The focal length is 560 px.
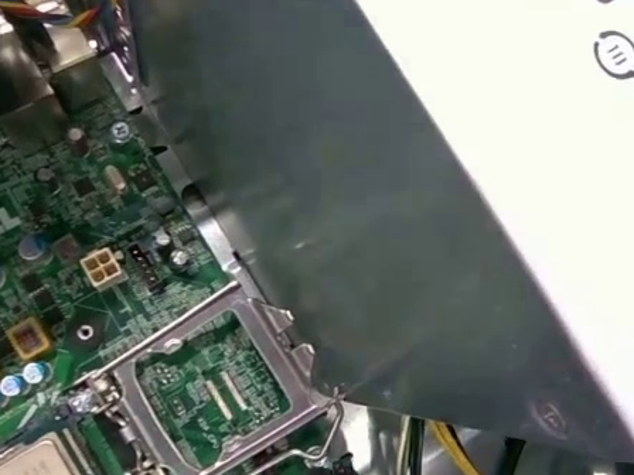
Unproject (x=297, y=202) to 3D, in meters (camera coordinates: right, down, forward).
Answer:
(-0.004, -0.007, 0.118)

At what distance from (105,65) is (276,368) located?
0.13 metres

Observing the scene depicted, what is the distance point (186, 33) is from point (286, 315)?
0.280ft

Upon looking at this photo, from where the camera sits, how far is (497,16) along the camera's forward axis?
0.07m

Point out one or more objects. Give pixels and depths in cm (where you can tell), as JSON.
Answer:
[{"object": "wire lever", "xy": [337, 427]}, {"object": "silver power supply box", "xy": [483, 174], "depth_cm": 6.3}]

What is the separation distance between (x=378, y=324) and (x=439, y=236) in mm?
42

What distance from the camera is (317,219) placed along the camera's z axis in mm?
113

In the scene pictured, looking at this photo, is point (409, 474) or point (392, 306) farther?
point (409, 474)

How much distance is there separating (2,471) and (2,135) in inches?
4.34

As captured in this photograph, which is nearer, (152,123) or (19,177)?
(19,177)

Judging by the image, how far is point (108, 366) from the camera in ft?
0.56

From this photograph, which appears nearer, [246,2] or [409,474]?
[246,2]

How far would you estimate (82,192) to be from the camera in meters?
0.19

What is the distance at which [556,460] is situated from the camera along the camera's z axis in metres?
0.22

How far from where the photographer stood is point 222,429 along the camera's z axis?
18.4 cm

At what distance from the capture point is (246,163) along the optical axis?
0.14 m

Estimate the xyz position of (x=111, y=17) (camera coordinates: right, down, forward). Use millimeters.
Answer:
(-65, -70, 178)

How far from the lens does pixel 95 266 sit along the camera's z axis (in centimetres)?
18.0
